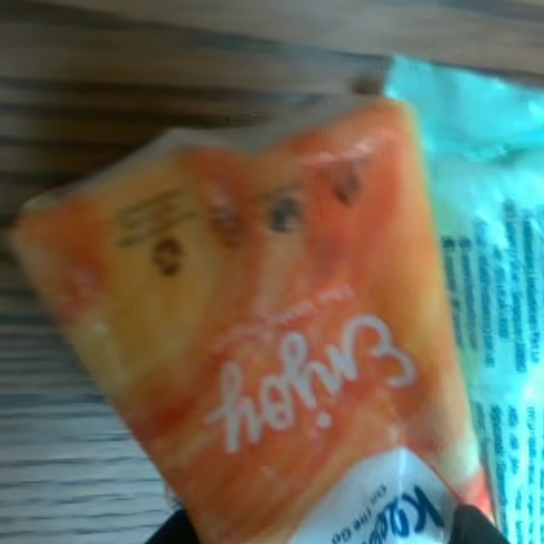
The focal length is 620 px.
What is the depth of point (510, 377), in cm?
9.8
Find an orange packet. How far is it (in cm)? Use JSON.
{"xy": [233, 263], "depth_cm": 7.3}
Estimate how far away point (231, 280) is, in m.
0.07
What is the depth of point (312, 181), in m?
0.07
